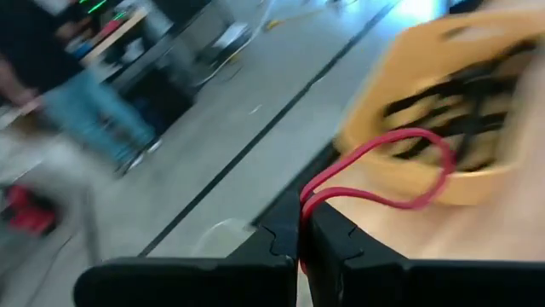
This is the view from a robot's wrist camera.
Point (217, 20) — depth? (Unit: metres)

About 3.12 metres from the camera.

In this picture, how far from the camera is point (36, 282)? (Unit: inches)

84 inches from the camera.

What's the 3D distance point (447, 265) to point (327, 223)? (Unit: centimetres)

Straight line: 4 centimetres.

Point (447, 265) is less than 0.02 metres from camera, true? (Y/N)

N.

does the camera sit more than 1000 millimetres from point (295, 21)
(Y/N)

Y.

